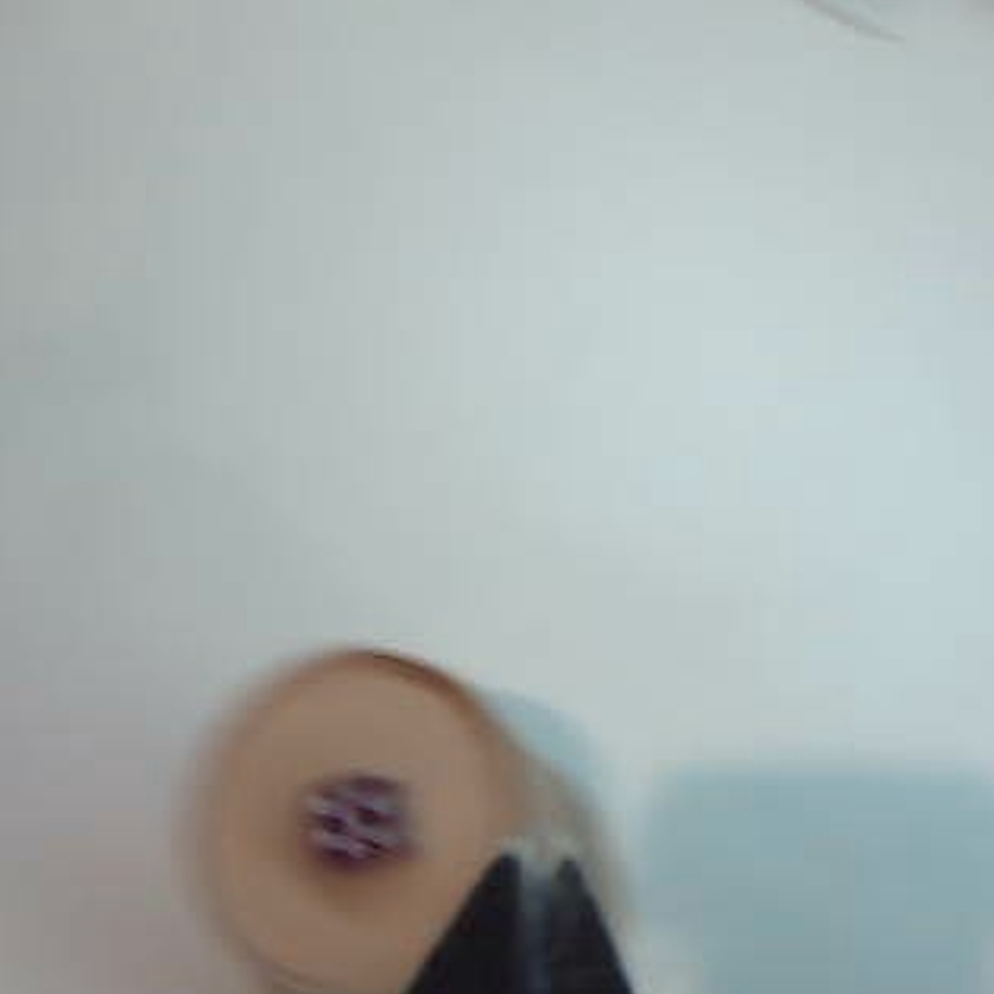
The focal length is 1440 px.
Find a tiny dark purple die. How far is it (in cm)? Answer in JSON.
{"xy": [352, 818], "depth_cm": 23.3}
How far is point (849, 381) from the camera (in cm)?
38.2
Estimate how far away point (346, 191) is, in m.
0.409
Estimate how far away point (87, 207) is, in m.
0.403
